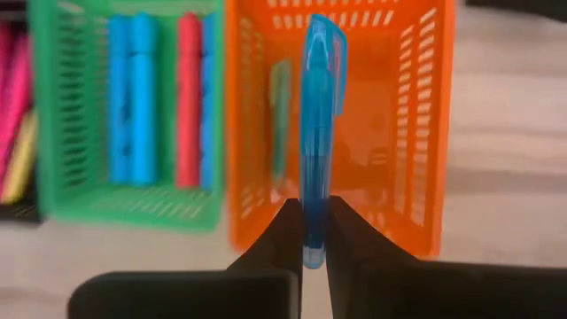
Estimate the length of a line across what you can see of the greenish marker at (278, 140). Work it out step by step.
Real size ≈ 8.7 cm
Edges: (277, 184), (280, 62)
Size in pixels = √((280 - 277)² + (184 - 62)²) = 122 px
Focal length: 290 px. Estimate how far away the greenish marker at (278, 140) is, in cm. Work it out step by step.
Distance from the camera = focal length · real size / size in pixels = 290 · 8.7 / 122 = 20.7 cm
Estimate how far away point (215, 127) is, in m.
0.19
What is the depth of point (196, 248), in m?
0.23
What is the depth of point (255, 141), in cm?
18.9
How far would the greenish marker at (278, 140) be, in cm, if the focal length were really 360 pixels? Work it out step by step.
Distance from the camera = focal length · real size / size in pixels = 360 · 8.7 / 122 = 25.7 cm
